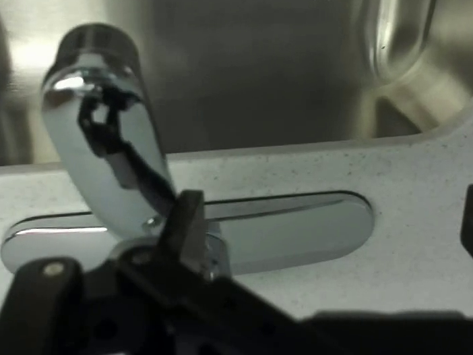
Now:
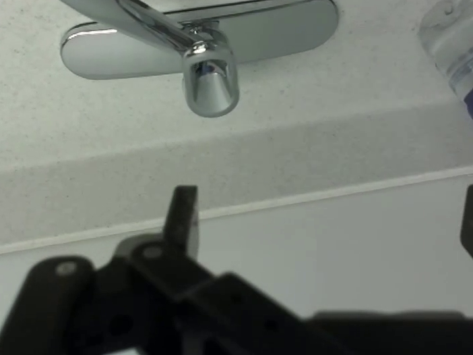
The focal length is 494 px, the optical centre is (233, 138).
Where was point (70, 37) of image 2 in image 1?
[18, 233]
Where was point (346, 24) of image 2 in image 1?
[384, 228]
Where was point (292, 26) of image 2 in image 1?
[315, 231]
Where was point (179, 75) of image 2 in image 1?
hidden
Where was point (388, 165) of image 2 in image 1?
out of view
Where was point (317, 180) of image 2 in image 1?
out of view
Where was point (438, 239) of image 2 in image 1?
out of view
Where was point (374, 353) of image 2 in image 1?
on the gripper
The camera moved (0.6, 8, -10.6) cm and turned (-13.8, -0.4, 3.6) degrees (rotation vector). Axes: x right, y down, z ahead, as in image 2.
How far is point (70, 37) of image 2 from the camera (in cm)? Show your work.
Same point in image 1: (18, 233)
Lens distortion: small
Without the rotation = (18, 233) rotated by (13.8, 0.4, -3.6) degrees = (29, 126)
Shift in y = 126 - 37 = 89 px
Pixels from centre = 126 - 138 = -12 px
Depth = (focal length × move down - pixels from centre × move ahead) / shift = (494 × 8 - (-12) × (-10.6)) / 89 = (3952 - 127.2) / 89 = 3824.8 / 89 = 43.0 cm
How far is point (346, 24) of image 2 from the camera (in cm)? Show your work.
Same point in image 1: (384, 228)
Lens distortion: small
Without the rotation = (384, 228) rotated by (13.8, 0.4, -3.6) degrees = (388, 98)
Shift in y = 98 - 24 = 74 px
Pixels from centre = 98 - 138 = -40 px
Depth = (focal length × move down - pixels from centre × move ahead) / shift = (494 × 8 - (-40) × (-10.6)) / 74 = (3952 - 424) / 74 = 3528 / 74 = 47.7 cm
